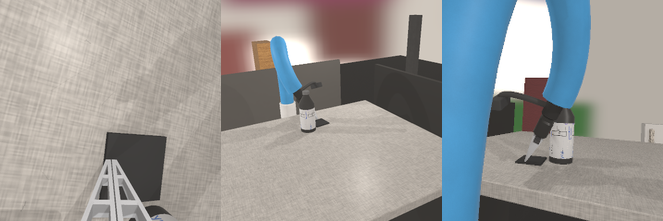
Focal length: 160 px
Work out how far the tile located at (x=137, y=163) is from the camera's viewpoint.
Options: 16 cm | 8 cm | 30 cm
16 cm
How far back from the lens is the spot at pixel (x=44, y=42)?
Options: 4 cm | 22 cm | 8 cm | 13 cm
13 cm
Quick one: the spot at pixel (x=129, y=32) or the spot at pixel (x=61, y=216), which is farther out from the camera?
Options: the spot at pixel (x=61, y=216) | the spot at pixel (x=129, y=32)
the spot at pixel (x=129, y=32)
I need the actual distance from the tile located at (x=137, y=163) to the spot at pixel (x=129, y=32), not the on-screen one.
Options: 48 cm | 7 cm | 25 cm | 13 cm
13 cm
